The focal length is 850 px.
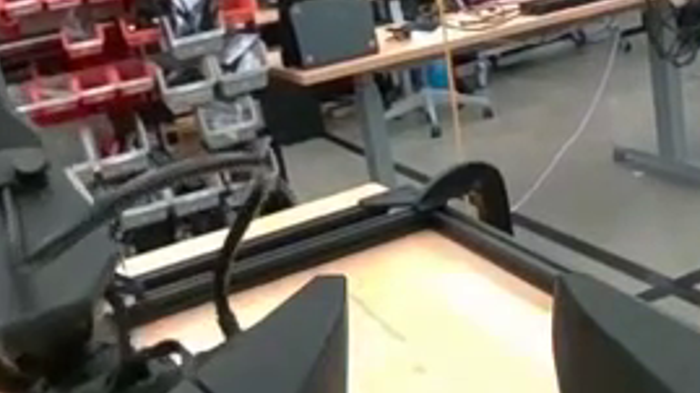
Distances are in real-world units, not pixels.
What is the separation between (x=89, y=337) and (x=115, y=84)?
2025 millimetres

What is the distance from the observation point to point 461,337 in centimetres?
59.6

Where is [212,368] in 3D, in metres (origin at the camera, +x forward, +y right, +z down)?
(0.078, -0.013, 0.016)

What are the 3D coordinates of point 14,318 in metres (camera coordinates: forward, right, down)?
(0.314, -0.124, 0.045)

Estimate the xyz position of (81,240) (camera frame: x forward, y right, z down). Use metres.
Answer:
(0.336, -0.107, 0.017)

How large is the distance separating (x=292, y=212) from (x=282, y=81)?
1.536m

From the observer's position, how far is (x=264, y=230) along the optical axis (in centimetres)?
86.6

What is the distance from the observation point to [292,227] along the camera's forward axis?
0.835 metres

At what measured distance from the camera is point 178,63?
7.501ft

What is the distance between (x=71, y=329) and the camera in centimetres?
33.6

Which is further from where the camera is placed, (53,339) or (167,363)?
(167,363)

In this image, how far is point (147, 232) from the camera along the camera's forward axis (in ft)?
7.847

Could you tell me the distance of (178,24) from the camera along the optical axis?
2.267 m

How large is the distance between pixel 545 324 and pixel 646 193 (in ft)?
8.711

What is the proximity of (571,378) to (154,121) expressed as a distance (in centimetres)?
239.1

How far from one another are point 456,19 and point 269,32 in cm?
66.6

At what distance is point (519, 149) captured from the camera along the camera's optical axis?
3907 millimetres

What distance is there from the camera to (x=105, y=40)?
90.50 inches

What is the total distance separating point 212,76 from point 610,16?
1266mm
